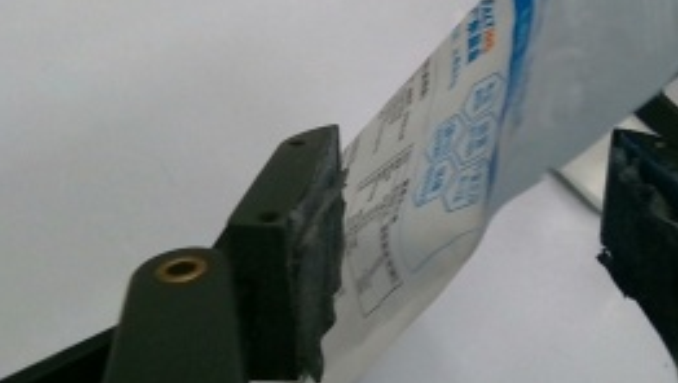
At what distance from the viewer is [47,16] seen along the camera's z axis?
269 mm

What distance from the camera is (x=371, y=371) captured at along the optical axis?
0.230 meters

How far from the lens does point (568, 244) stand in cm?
28.6

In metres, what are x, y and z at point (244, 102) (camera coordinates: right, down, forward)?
(-0.044, -0.043, 0.275)

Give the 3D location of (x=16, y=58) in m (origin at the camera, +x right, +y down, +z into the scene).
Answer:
(-0.135, -0.057, 0.255)

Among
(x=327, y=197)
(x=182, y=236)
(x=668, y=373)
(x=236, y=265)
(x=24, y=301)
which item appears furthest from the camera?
(x=668, y=373)

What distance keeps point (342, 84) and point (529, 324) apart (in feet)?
0.502

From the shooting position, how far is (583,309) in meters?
0.270

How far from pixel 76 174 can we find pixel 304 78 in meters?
0.112

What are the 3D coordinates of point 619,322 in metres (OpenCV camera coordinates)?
(0.143, 0.067, 0.273)

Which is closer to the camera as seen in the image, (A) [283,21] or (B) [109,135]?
(B) [109,135]

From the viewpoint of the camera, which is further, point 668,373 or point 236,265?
point 668,373

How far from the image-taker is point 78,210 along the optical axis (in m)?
0.231

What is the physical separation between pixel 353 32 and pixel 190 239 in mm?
150

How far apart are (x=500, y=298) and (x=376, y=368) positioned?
0.071m

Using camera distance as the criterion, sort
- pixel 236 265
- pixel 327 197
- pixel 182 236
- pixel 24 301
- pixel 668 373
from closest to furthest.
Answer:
pixel 236 265 → pixel 327 197 → pixel 24 301 → pixel 182 236 → pixel 668 373

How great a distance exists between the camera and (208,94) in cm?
27.2

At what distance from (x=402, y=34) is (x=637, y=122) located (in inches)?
5.61

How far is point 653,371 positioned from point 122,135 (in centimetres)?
27.1

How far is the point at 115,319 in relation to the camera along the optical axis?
0.710 feet

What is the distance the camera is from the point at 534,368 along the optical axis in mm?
248

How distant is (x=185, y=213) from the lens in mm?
241
